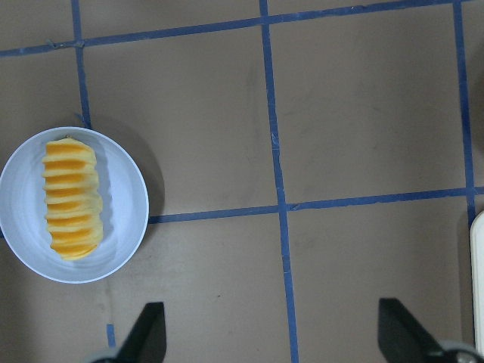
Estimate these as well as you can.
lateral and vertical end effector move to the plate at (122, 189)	0.17 metres to the left, 0.01 metres up
